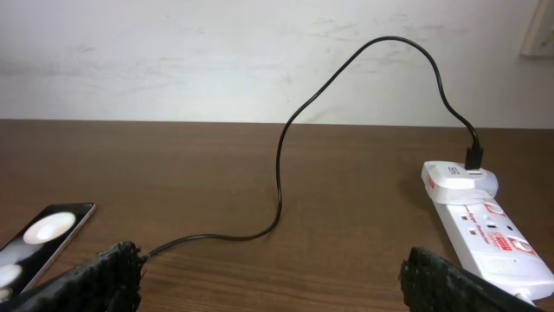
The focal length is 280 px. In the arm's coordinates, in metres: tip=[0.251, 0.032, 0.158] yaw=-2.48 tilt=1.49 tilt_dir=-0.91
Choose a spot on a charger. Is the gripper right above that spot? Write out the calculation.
Charger: at (279, 159)
Where the gripper would land: below the image
Error right in the image ≈ -0.003 m
Error up in the image ≈ 0.347 m
Image right, in the arm's axes = (cos(yaw), sin(yaw)) = (cos(-2.48), sin(-2.48)) = (-0.789, -0.614)
Image up, in the arm's axes = (-sin(yaw), cos(yaw)) = (0.614, -0.789)
Move = error right × image right + error up × image up = -0.003 × (-0.789, -0.614) + 0.347 × (0.614, -0.789) = (0.215, -0.272) m
Target = tip + move = (0.251, 0.032) + (0.215, -0.272) = (0.466, -0.240) m
Distance to move = √(0.215² + (-0.272)²) = 0.347 m
Lined up (within 0.02 m)? 0.347 ≥ 0.02, so no
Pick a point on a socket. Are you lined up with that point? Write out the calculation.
Socket: at (485, 220)
Where the gripper would land: below the image
Error right in the image ≈ 0.220 m
Error up in the image ≈ 0.166 m
Image right, in the arm's axes = (cos(yaw), sin(yaw)) = (cos(-2.48), sin(-2.48)) = (-0.789, -0.614)
Image up, in the arm's axes = (-sin(yaw), cos(yaw)) = (0.614, -0.789)
Move = error right × image right + error up × image up = 0.220 × (-0.789, -0.614) + 0.166 × (0.614, -0.789) = (-0.072, -0.266) m
Target = tip + move = (0.251, 0.032) + (-0.072, -0.266) = (0.179, -0.234) m
Distance to move = √((-0.072)² + (-0.266)²) = 0.276 m
Lined up (within 0.02 m)? 0.276 ≥ 0.02, so no
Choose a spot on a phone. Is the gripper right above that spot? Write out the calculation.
Phone: at (43, 233)
Where the gripper would land: below the image
Error right in the image ≈ -0.302 m
Error up in the image ≈ 0.192 m
Image right, in the arm's axes = (cos(yaw), sin(yaw)) = (cos(-2.48), sin(-2.48)) = (-0.789, -0.614)
Image up, in the arm's axes = (-sin(yaw), cos(yaw)) = (0.614, -0.789)
Move = error right × image right + error up × image up = -0.302 × (-0.789, -0.614) + 0.192 × (0.614, -0.789) = (0.356, 0.034) m
Target = tip + move = (0.251, 0.032) + (0.356, 0.034) = (0.607, 0.066) m
Distance to move = √(0.356² + 0.034²) = 0.358 m
Lined up (within 0.02 m)? 0.358 ≥ 0.02, so no
